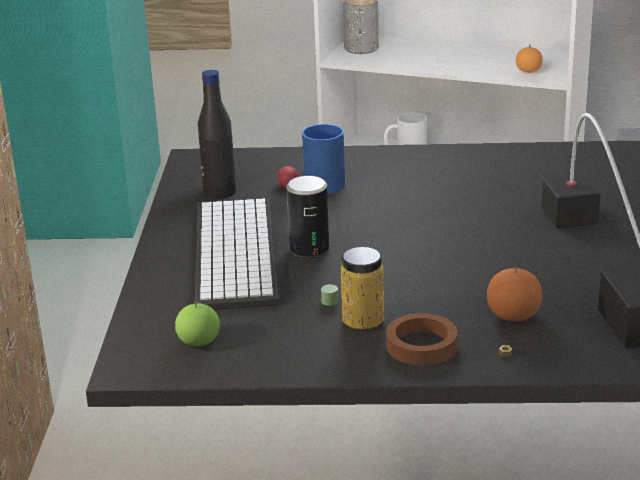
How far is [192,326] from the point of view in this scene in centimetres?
178.7

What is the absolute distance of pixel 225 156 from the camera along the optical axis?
7.311 ft

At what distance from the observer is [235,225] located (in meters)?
2.127

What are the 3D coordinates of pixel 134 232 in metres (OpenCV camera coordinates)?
(-0.527, -0.021, 3.544)

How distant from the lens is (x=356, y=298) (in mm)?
1815

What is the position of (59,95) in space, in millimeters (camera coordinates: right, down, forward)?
(-697, -386, 3335)

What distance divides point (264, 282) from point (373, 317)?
0.685 ft

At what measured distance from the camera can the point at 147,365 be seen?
1782mm

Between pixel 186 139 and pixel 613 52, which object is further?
pixel 186 139

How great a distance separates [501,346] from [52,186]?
198.3 centimetres

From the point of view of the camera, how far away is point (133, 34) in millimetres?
3574

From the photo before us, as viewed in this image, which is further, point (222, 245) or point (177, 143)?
point (177, 143)

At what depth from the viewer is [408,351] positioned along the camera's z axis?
5.748ft

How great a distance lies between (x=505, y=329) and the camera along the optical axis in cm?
183.3

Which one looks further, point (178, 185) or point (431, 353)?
point (178, 185)

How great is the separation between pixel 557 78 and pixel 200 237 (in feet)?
3.793

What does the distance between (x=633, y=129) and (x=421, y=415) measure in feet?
2.726
